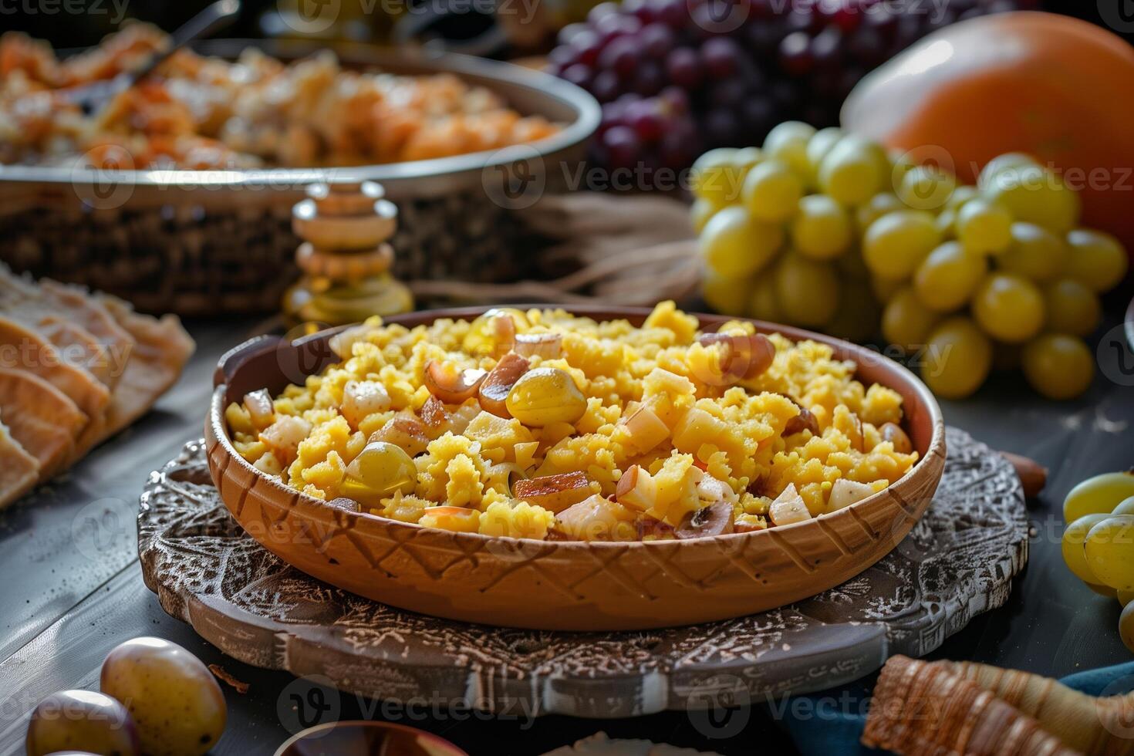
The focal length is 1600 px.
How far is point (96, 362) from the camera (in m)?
0.739
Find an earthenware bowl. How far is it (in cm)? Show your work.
Location: (562, 567)
Opposite edges: (228, 504), (897, 538)
Size in pixels = √((897 - 228)² + (538 - 504)²) = 670 px
Actual size ≈ 21.3 cm
Depth = focal length · actual size / size in pixels = 1600 · 21.3 / 670 = 50.9 cm
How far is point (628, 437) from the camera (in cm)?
55.0
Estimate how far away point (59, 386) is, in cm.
71.3
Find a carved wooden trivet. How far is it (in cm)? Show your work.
Location: (588, 666)
Opposite edges: (173, 612), (1003, 599)
Size in pixels = √((1003 - 173)² + (612 - 599)²) = 830 px
Actual size ≈ 26.8 cm
Depth = focal length · actual size / size in pixels = 1600 · 26.8 / 830 = 51.7 cm
